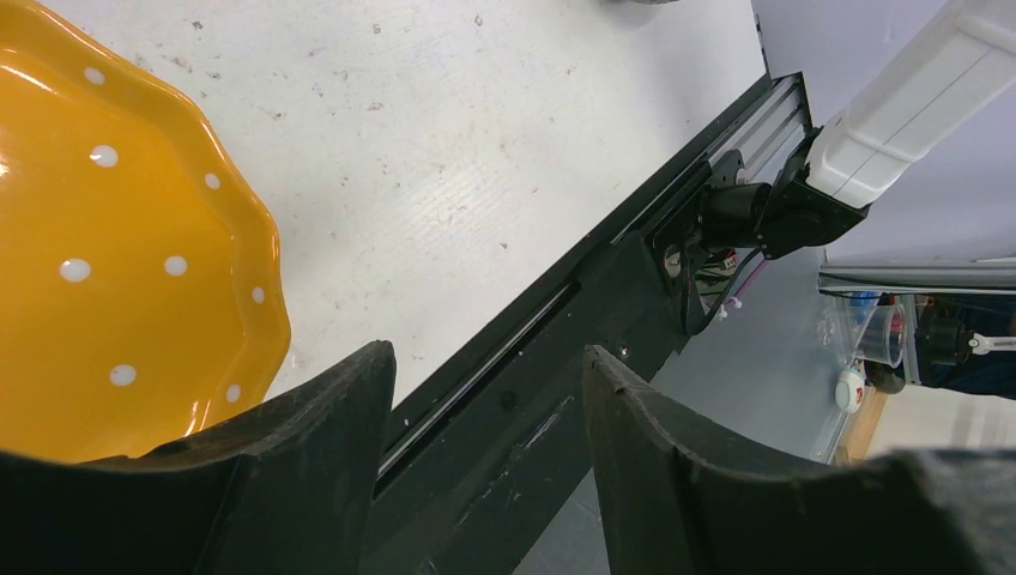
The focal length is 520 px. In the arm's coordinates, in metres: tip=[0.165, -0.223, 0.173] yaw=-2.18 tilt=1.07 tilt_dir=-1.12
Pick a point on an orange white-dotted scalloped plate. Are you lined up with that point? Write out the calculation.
Orange white-dotted scalloped plate: pixel (146, 324)
Going straight down, the gripper lands at: (291, 320)
Gap right in the picture ≈ -0.069 m
Gap up in the picture ≈ 0.004 m
Picture right, in the arm's axes = (cos(yaw), sin(yaw)) = (cos(-2.18), sin(-2.18)) = (-0.572, -0.820)
Picture up, in the arm's axes = (-sin(yaw), cos(yaw)) = (0.820, -0.572)
Move = gap right × picture right + gap up × picture up = -0.069 × (-0.572, -0.820) + 0.004 × (0.820, -0.572) = (0.043, 0.054) m
New position = tip + move = (0.165, -0.223) + (0.043, 0.054) = (0.208, -0.169) m
Length of the move = √(0.043² + 0.054²) = 0.069 m
Lined up (within 0.02 m)? 0.069 ≥ 0.02, so no
